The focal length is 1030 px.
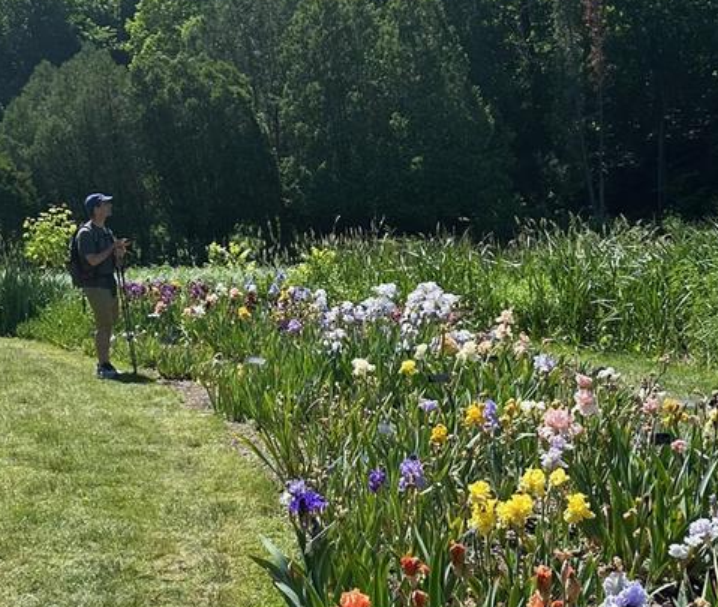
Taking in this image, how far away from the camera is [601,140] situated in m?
31.7

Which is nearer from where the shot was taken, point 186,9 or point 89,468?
point 89,468

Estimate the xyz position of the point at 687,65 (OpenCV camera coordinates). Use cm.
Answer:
(1037, -750, 3281)

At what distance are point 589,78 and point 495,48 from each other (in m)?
3.67

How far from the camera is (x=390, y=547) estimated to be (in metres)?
3.44

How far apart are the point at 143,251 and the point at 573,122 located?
1339 cm

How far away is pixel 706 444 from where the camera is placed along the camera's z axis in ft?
14.1

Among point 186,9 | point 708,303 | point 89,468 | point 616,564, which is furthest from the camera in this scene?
point 186,9

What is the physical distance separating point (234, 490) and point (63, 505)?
89 cm

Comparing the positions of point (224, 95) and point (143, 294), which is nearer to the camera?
point (143, 294)

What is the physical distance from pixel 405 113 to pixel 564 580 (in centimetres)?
2682

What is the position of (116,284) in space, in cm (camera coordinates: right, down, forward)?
(-209, -16, 893)

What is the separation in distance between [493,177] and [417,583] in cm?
2687

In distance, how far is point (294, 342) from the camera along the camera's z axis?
276 inches

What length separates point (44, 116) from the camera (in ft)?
94.0

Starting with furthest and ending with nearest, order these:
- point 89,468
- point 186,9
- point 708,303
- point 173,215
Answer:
point 186,9, point 173,215, point 708,303, point 89,468

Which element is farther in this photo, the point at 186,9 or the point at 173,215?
the point at 186,9

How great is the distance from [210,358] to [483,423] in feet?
15.1

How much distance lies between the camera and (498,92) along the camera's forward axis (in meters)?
33.5

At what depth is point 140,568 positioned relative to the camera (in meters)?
4.49

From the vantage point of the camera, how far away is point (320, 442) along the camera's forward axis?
4.87 m

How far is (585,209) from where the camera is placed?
104ft

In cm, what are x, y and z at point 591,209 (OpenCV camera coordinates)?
(693, -280, 3079)
